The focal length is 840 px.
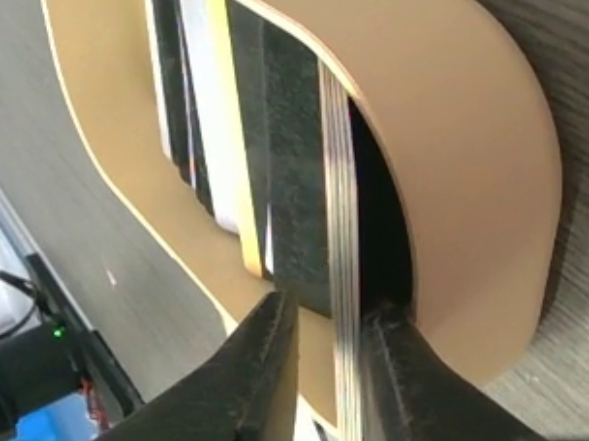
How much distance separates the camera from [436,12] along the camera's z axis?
153 mm

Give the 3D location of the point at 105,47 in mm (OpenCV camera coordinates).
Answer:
(-64, -59, 290)

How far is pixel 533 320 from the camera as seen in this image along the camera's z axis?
0.564 ft

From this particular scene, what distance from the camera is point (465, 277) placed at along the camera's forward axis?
0.148 m

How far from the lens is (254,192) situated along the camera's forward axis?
21.7 cm

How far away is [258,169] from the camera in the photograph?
208 mm

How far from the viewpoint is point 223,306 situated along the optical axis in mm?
233

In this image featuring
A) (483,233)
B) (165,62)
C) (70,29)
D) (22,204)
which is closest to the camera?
(483,233)

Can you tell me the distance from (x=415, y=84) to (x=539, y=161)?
0.095 feet

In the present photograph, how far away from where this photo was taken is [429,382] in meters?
0.097

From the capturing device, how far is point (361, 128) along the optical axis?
0.472 feet

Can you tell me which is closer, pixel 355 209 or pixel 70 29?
pixel 355 209

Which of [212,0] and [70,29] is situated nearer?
[212,0]

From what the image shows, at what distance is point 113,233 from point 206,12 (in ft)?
1.004

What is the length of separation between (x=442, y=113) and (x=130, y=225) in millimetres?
329

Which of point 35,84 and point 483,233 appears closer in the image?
point 483,233

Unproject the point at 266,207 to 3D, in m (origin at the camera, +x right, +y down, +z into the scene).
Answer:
(-0.007, -0.003, 0.215)

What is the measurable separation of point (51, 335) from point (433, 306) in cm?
58.2

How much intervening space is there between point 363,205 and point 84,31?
169 mm

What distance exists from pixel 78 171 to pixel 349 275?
38.8 centimetres

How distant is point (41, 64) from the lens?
1.612ft

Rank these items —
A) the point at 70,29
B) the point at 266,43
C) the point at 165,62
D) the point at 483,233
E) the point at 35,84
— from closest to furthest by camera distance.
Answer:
the point at 483,233, the point at 266,43, the point at 165,62, the point at 70,29, the point at 35,84

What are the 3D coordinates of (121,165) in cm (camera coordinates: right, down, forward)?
(-5.8, -1.9, 28.7)
